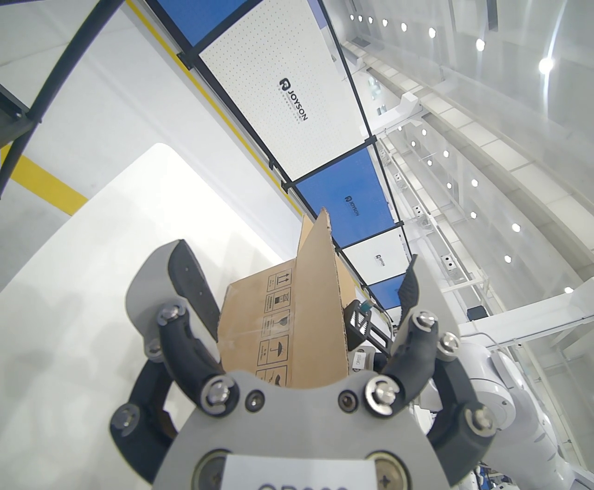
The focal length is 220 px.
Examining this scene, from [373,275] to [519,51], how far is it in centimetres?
499.1

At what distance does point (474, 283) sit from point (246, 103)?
6.42 metres

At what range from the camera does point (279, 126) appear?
86.17 inches

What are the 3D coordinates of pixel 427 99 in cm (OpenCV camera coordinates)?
(355.0, -418.7, 613.1)

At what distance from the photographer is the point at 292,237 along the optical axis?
2475 millimetres

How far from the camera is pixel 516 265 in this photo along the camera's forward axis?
538.0cm

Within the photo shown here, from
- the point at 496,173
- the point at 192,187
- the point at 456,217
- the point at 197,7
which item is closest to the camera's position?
the point at 192,187

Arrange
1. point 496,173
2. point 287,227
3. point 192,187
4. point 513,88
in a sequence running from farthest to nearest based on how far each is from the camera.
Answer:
point 496,173 → point 513,88 → point 287,227 → point 192,187

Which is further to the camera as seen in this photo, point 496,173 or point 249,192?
point 496,173

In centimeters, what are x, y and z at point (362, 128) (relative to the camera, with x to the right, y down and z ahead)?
(65.1, -127.8, 241.3)

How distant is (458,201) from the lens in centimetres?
646.4

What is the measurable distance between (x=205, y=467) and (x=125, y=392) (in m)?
0.28

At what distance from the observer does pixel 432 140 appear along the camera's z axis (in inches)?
262.53

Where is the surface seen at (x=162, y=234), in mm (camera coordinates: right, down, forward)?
(-228, -18, 352)

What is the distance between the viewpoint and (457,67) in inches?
198.35

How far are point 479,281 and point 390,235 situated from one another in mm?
3904

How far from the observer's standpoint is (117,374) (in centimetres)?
23.5

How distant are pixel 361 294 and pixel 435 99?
19.653 feet

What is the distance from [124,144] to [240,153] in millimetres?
1129

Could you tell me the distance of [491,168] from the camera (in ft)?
17.50

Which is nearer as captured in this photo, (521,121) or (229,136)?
(229,136)

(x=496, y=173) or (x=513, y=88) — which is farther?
(x=496, y=173)

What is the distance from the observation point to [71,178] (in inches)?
30.58
